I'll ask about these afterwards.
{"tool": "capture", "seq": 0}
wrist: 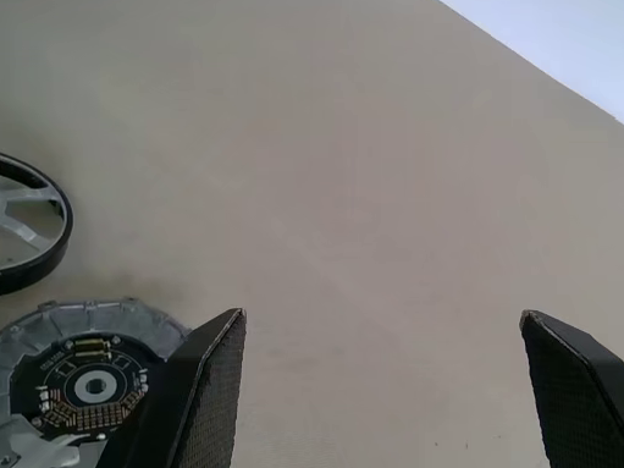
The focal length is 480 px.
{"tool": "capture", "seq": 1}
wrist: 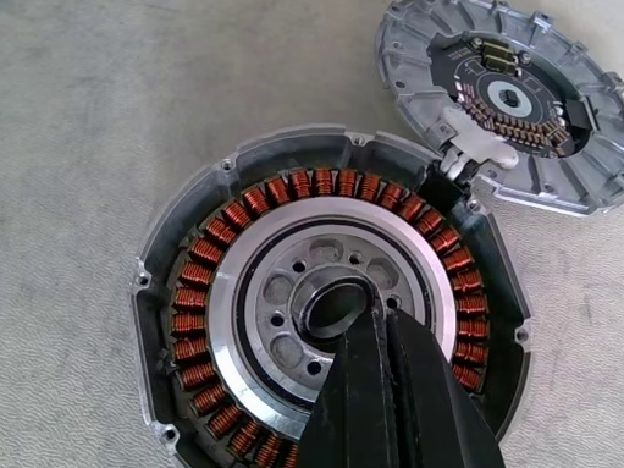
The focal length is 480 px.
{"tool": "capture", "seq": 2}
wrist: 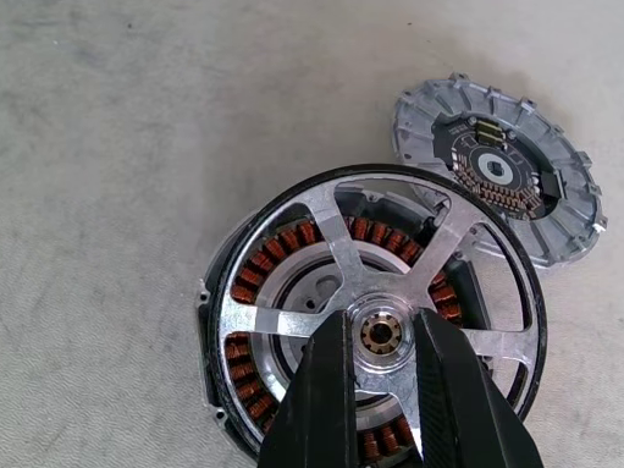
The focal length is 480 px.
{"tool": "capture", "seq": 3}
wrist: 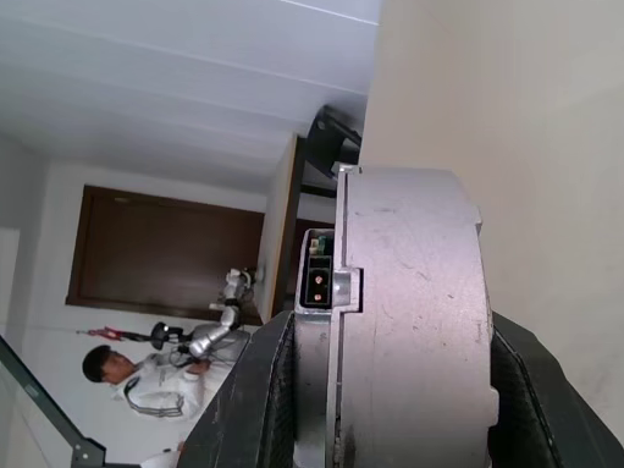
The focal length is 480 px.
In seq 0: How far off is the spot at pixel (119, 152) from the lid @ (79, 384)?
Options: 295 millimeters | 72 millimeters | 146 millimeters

146 millimeters

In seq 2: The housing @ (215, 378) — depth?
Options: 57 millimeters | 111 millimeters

111 millimeters

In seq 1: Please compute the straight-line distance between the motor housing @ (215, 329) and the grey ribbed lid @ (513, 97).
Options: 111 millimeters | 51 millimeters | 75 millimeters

111 millimeters

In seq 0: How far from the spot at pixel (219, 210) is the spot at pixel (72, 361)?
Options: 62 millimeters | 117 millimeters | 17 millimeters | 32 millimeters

117 millimeters

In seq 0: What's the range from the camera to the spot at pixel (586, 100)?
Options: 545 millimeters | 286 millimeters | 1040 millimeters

545 millimeters

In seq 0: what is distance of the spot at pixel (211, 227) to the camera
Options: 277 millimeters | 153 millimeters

277 millimeters

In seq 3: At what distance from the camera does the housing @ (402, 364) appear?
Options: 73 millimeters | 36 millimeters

73 millimeters

